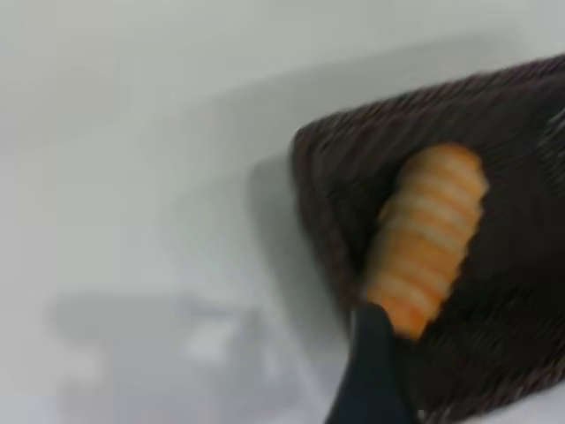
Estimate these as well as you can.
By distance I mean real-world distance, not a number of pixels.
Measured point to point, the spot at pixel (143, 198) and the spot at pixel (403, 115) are 18.8 cm apart.
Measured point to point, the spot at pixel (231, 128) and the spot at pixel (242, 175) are 3.7 cm apart.
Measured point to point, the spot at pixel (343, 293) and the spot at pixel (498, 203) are 19.8 cm apart.
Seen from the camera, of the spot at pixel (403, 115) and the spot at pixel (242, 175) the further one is the spot at pixel (242, 175).
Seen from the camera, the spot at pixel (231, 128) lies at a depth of 40.8 cm.
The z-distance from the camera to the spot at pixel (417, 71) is 45.4 cm.
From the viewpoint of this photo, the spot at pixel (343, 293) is 31.4 cm away.
